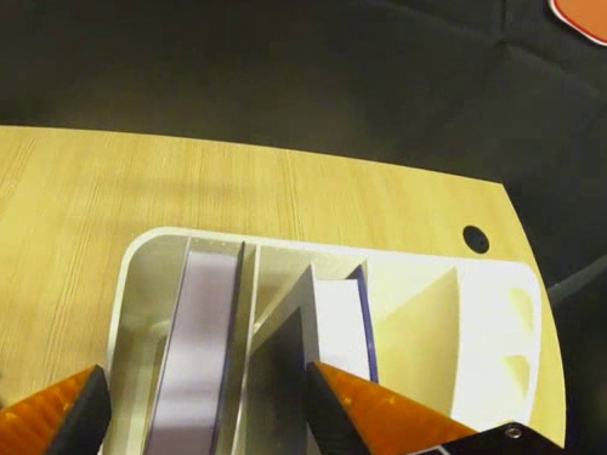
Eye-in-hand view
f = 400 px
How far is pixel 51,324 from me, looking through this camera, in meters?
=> 0.325 meters.
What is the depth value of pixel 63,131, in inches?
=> 18.0 inches.
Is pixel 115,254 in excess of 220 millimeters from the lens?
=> Yes.
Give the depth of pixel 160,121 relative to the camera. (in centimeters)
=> 47.2 centimeters.
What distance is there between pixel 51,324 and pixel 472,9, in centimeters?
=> 57.3 centimeters.
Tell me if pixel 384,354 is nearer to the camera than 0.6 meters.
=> Yes.
